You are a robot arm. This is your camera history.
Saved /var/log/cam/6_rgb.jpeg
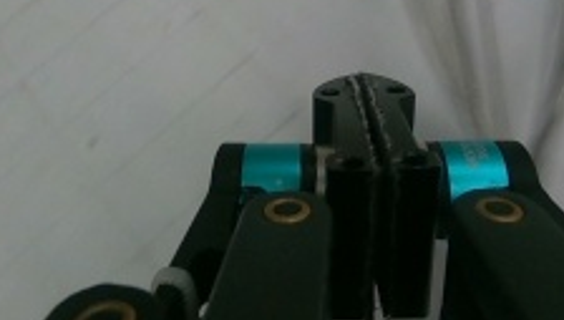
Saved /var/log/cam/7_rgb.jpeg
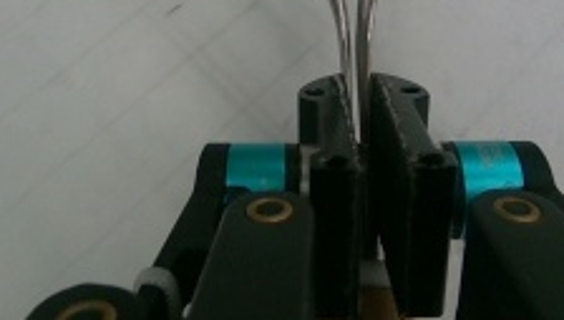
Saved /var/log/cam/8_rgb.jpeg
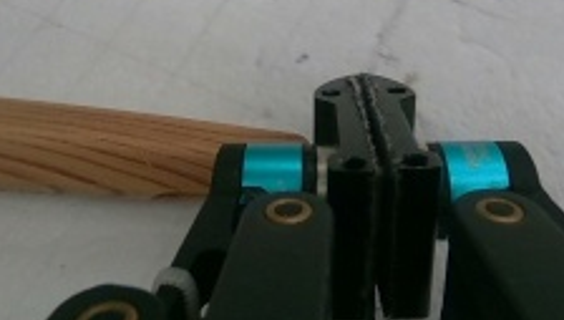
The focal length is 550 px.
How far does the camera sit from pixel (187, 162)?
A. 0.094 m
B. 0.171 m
A. 0.094 m
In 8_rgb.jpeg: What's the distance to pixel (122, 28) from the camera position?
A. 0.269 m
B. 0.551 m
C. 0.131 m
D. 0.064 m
C. 0.131 m
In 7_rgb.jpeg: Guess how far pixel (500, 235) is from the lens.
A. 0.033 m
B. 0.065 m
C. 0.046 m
B. 0.065 m
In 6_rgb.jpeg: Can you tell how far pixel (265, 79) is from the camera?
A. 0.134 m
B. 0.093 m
A. 0.134 m
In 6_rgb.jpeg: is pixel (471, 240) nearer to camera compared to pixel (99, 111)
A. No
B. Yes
B. Yes
